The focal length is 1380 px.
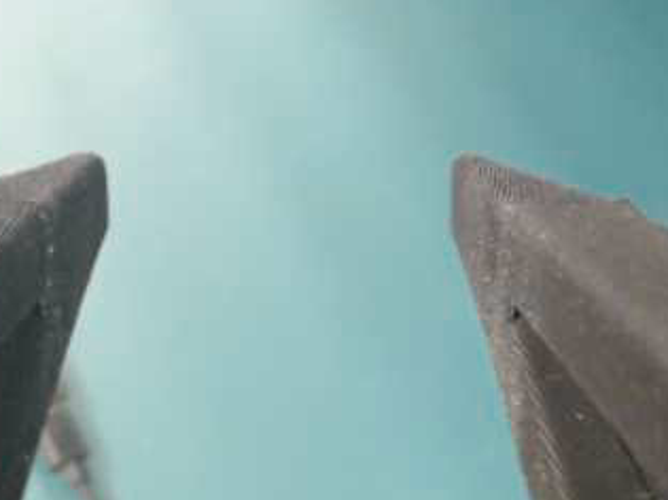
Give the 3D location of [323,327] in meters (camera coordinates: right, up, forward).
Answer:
(-0.004, -0.027, 0.482)

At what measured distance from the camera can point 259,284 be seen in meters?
0.487

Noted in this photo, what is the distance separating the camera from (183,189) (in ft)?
1.650

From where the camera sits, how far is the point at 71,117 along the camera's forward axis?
51.2cm

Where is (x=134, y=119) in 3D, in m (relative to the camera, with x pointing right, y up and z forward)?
(-0.075, 0.049, 0.516)

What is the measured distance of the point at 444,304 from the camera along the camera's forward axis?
1.615ft

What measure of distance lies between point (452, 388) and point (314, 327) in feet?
0.170

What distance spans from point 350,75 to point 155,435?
0.169 metres

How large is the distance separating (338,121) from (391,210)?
44 mm

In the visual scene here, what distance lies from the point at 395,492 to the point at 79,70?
0.658ft

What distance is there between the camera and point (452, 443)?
1.530 feet

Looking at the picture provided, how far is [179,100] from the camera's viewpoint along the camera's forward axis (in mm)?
523

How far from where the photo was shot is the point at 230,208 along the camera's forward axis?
0.502 meters

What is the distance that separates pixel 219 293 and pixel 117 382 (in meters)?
0.049

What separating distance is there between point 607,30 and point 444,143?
3.71 inches

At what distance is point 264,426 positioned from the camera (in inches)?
18.13

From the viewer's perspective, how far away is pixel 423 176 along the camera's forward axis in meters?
0.519

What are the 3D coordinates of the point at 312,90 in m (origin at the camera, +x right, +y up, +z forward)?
(-0.008, 0.062, 0.534)
